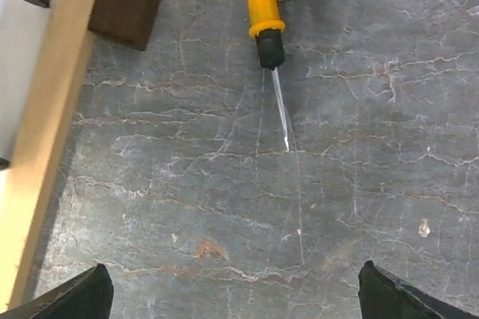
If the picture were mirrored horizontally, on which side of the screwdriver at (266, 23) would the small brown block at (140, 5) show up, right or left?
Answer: Right
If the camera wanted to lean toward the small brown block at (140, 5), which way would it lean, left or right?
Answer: Left
